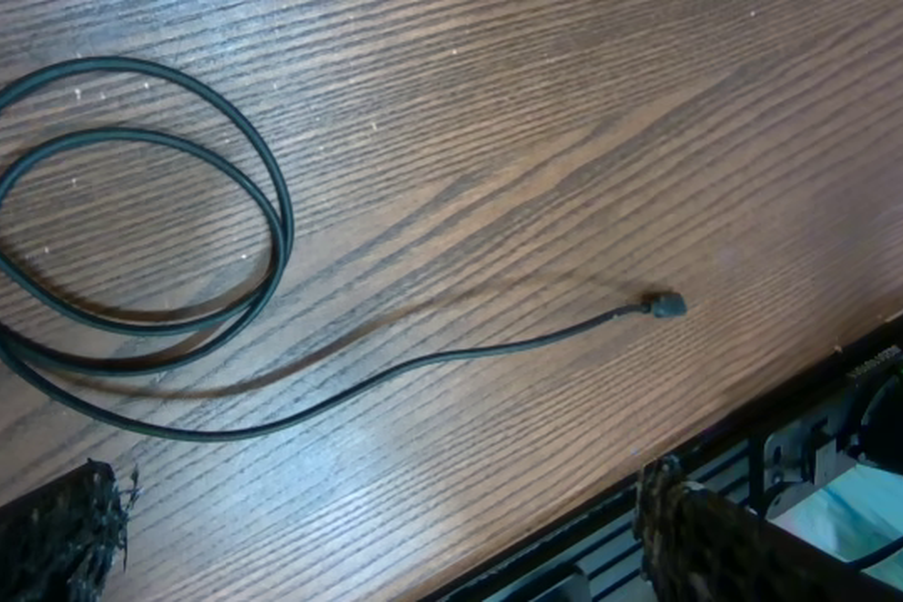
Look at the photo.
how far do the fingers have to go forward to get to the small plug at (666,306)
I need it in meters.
About 0.178 meters.
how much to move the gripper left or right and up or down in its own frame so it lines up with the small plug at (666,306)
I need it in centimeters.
The alignment correction needed for the small plug at (666,306) in the gripper frame is 14.3 centimeters to the right and 5.2 centimeters down.
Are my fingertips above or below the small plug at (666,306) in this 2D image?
The fingertips appear below the small plug at (666,306) in the 2D image.
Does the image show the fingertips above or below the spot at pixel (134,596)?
The fingertips appear above the spot at pixel (134,596) in the image.
